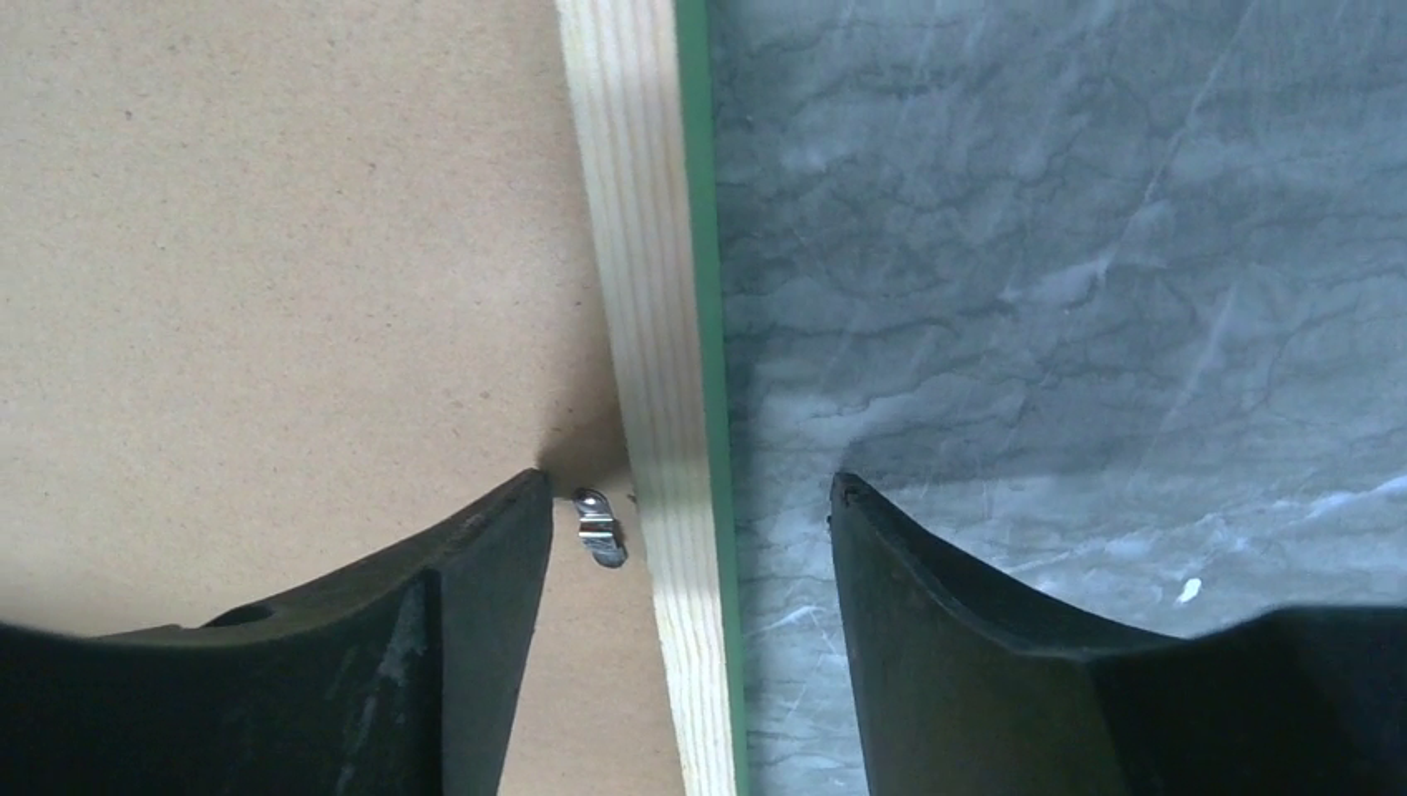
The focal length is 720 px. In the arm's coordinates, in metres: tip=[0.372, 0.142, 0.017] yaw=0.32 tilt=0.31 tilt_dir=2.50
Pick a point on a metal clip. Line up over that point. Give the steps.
Metal clip: pixel (598, 523)
Where the gripper would land: (688, 485)
Error right in the image ≈ -0.022 m
Error up in the image ≈ -0.016 m
Image right, in the arm's axes = (cos(yaw), sin(yaw)) = (cos(0.32), sin(0.32)) = (0.949, 0.315)
Image up, in the arm's axes = (-sin(yaw), cos(yaw)) = (-0.315, 0.949)
Move = error right × image right + error up × image up = -0.022 × (0.949, 0.315) + (-0.016) × (-0.315, 0.949) = (-0.016, -0.022) m
Target = tip + move = (0.372, 0.142) + (-0.016, -0.022) = (0.356, 0.120) m
Length of the move = √((-0.016)² + (-0.022)²) = 0.027 m
Lined up to begin with (within 0.02 m)? 0.027 ≥ 0.02, so no
